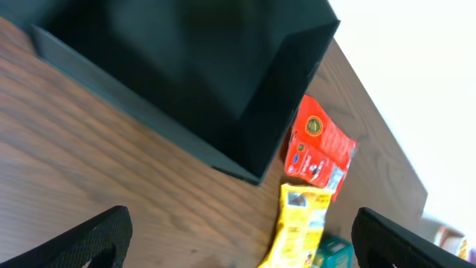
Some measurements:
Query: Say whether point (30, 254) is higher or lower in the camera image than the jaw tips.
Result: Lower
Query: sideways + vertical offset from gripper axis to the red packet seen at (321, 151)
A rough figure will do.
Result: Right by 5 inches, then down by 4 inches
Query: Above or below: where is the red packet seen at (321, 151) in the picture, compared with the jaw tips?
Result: Above
